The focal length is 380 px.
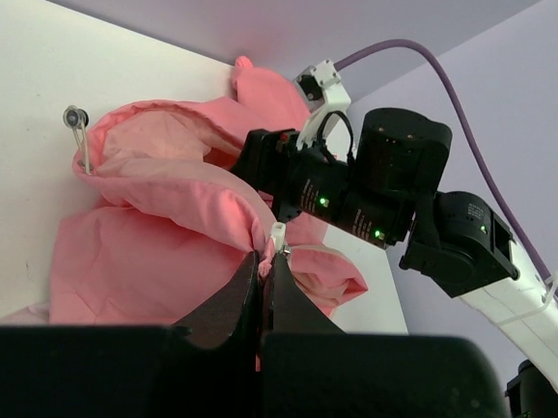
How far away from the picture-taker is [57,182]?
395 mm

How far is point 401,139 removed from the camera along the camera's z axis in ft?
0.925

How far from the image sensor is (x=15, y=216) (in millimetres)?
358

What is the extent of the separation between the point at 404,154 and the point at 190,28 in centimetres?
41.6

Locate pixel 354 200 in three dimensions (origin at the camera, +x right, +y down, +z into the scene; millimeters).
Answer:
(66, -7, 329)

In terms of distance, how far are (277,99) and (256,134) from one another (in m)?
0.305

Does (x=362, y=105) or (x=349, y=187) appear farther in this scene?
(x=362, y=105)

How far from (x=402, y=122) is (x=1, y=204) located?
36.8 centimetres

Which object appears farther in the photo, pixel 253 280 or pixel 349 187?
pixel 349 187

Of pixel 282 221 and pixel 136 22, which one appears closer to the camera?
pixel 282 221

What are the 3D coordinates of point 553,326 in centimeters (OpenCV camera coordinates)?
(23.9, 10.2, 32.1)

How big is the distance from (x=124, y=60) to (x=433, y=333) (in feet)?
2.703

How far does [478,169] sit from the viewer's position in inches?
31.25

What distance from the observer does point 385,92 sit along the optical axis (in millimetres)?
925

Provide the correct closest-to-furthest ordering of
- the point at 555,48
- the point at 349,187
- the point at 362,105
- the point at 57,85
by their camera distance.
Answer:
the point at 349,187 → the point at 57,85 → the point at 555,48 → the point at 362,105

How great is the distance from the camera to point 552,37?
2.306 feet

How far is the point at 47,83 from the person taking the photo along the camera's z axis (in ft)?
1.378

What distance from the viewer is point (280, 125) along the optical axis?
62.0 cm

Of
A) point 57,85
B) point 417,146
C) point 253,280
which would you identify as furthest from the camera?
point 57,85

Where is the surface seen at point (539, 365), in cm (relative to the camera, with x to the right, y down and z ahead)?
(24.3, 14.6, 34.4)

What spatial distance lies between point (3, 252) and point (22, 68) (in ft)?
0.663

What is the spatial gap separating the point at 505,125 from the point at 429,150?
600 millimetres

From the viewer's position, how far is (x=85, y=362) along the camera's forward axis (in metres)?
0.031
